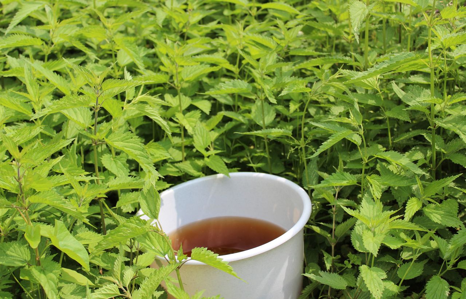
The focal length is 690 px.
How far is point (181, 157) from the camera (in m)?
1.248
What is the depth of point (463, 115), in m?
1.057
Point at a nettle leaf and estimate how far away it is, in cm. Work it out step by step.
Position in the image: (385, 66)
Edges: (344, 82), (417, 54)
Span in pixels = √((417 − 344)² + (82 − 54)²) = 78 px
Actual span ≈ 10.9 cm
Depth = focal length × actual span ÷ span in pixels = 690 × 10.9 ÷ 78 = 96.4 cm
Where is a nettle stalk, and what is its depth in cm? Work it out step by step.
Position in the image: (96, 157)
Edges: (95, 88), (103, 234)
Span in pixels = √((103 − 95)² + (234 − 88)²) = 146 px
Actual span ≈ 21.4 cm
Depth = focal length × actual span ÷ span in pixels = 690 × 21.4 ÷ 146 = 101.1 cm
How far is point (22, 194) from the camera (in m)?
0.889
